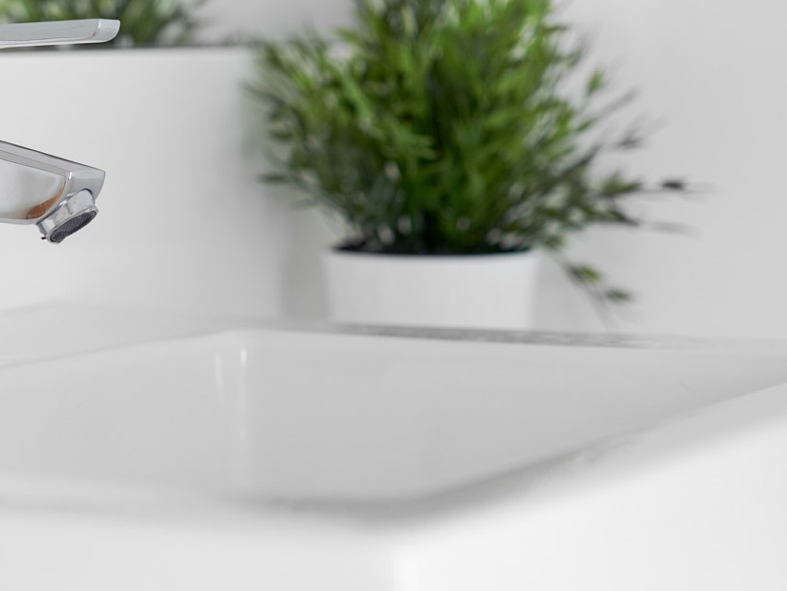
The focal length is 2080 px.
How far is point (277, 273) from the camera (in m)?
1.09
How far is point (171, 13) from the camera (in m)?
1.04
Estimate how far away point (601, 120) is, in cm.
112.7
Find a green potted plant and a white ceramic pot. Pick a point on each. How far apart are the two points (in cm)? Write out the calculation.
Green potted plant: pixel (449, 134), depth ≈ 102.7 cm
White ceramic pot: pixel (430, 289), depth ≈ 101.1 cm
Offset in the image plane ≈ 7.7 cm
Depth offset = 102.7 - 101.1 = 1.6 cm
Straight-line distance = sqrt(offset in the image plane^2 + depth offset^2) = sqrt(7.7^2 + 1.6^2) = 7.9 cm
